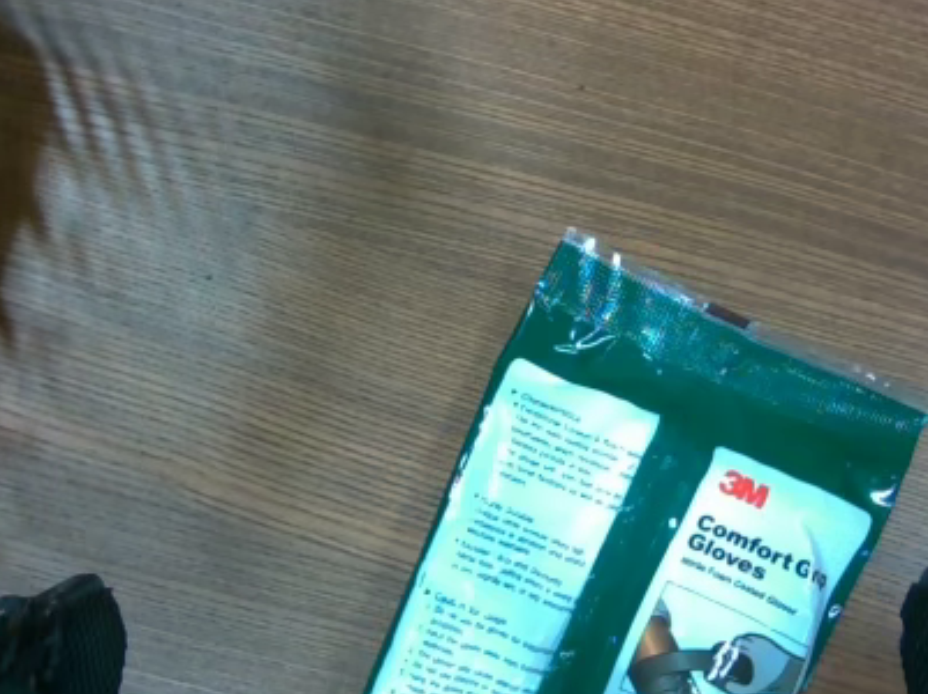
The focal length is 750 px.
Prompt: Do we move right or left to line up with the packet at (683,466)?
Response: Right.

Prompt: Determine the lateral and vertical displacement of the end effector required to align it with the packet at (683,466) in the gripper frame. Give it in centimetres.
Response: Right by 5.5 centimetres and down by 6.7 centimetres.

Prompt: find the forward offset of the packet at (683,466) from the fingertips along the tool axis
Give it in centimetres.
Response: 13.0 centimetres.

